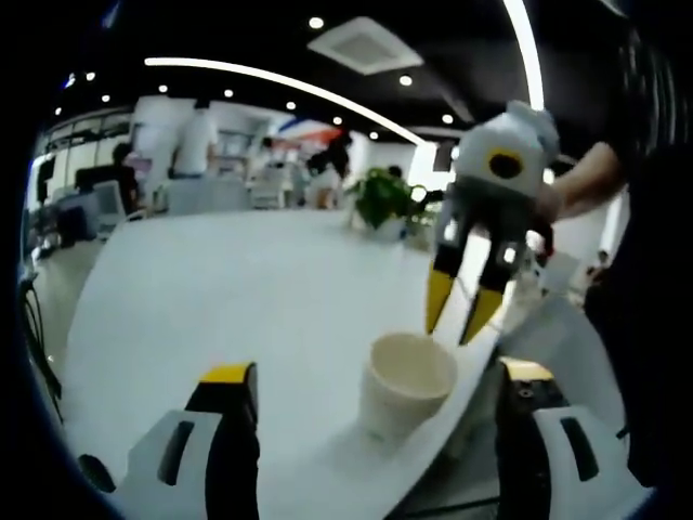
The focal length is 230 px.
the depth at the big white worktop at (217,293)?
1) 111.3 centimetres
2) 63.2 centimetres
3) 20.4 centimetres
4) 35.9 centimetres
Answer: 4
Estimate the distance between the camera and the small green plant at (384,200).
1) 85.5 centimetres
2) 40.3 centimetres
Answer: 1
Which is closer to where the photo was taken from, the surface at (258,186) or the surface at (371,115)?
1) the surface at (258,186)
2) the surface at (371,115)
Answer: 1
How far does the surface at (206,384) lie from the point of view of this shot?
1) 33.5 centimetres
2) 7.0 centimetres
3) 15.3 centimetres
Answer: 2
